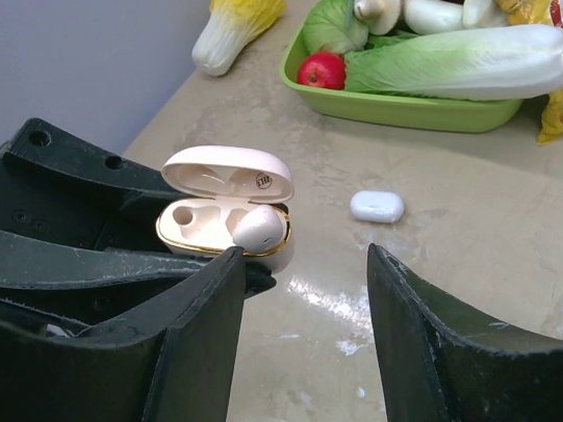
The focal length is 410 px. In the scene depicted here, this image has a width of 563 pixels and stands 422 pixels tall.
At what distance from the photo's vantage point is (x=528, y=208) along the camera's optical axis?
17.48 inches

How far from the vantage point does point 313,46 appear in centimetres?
61.6

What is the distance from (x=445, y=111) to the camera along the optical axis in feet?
1.578

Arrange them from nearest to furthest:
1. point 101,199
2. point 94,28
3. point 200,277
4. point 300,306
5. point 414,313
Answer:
1. point 414,313
2. point 200,277
3. point 101,199
4. point 300,306
5. point 94,28

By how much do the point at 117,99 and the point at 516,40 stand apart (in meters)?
0.657

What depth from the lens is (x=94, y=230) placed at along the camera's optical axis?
19.5 cm

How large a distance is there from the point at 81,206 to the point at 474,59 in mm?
391

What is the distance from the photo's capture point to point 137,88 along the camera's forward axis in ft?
2.584

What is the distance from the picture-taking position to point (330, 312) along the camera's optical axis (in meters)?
0.469

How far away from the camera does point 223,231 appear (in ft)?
0.512

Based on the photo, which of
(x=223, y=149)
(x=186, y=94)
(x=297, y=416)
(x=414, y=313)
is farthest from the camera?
(x=186, y=94)

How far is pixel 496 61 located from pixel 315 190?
0.888ft

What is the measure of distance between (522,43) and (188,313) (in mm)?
422

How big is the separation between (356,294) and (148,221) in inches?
12.72

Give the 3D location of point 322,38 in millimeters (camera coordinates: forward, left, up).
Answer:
(600, -61, 256)

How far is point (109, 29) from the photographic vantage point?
0.713 meters

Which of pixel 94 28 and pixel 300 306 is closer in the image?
pixel 300 306

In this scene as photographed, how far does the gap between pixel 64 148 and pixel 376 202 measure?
1.226 feet

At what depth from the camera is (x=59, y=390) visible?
4.7 centimetres

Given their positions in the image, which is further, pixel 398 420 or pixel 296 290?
pixel 296 290

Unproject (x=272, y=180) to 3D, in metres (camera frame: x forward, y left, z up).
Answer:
(0.155, 0.003, 0.012)

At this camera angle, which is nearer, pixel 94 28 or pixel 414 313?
pixel 414 313

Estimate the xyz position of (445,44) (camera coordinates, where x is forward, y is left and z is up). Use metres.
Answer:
(0.436, -0.182, 0.185)
